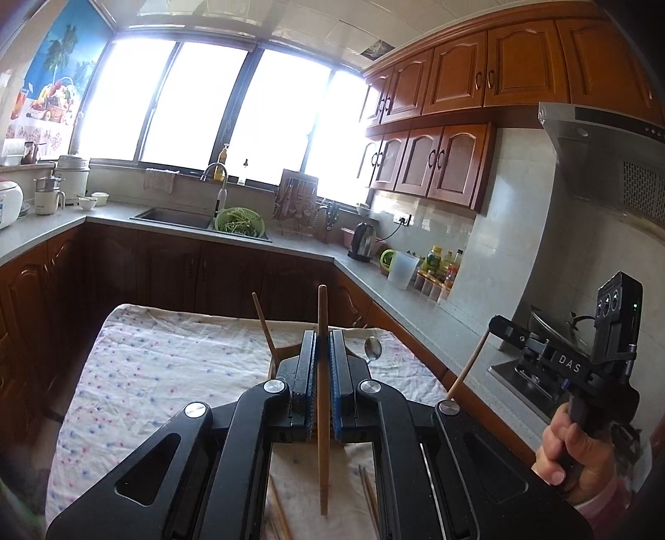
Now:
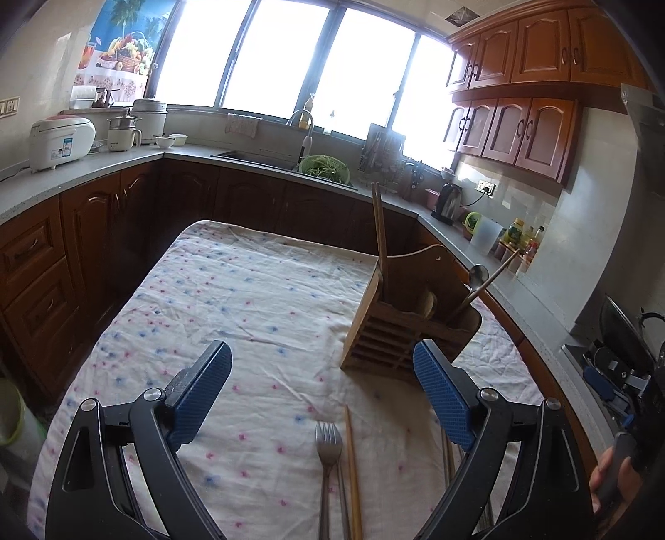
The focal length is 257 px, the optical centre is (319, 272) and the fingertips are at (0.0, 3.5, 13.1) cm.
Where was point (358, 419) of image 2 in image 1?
[281, 483]
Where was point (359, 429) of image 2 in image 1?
[283, 491]
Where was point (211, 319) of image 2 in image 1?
[144, 411]
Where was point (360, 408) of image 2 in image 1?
[281, 474]
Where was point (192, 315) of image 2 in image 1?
[128, 409]
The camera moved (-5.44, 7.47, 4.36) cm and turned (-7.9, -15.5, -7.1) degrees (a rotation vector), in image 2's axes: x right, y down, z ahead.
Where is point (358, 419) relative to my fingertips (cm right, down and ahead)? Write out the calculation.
Match in image 1: (281, 483)
Lens distortion: too large to triangulate
Estimated depth ≈ 26.4 cm
Right of the camera ≈ 4.5 cm
Down from the camera ≈ 17.3 cm
Offset = (right, down, depth) − fingertips = (4.5, 17.3, 26.4) − (0.0, 3.5, 13.1) = (4.5, 13.8, 13.3) cm
Would closing now pinch that exact spot? no
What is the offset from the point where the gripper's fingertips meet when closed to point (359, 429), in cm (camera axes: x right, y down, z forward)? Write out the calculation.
Match in image 1: (283, 491)
Lens distortion: too large to triangulate
Estimated depth ≈ 25.1 cm
Right of the camera ≈ 4.5 cm
Down from the camera ≈ 17.9 cm
Offset = (right, down, depth) − fingertips = (4.5, 17.9, 25.1) − (0.0, 3.5, 13.1) = (4.5, 14.4, 12.0) cm
Would closing now pinch that exact spot? no
